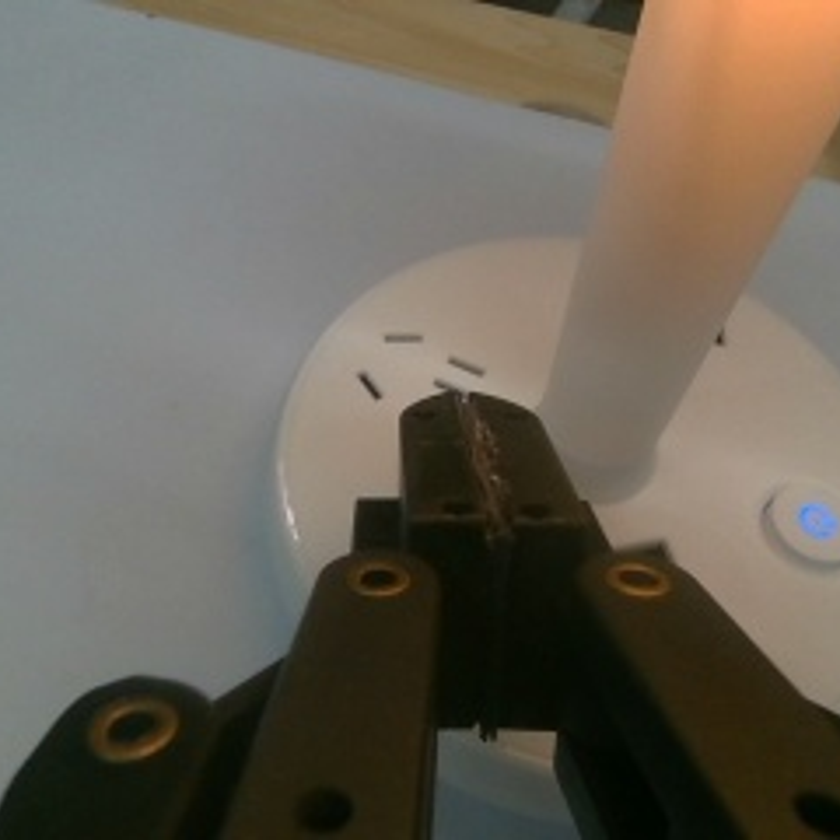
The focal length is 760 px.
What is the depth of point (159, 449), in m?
0.175
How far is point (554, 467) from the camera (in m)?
0.089
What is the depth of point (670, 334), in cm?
10.4
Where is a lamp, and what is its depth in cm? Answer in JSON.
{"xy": [719, 442], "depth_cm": 14.3}
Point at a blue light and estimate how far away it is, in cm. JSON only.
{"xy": [817, 519], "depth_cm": 13.3}
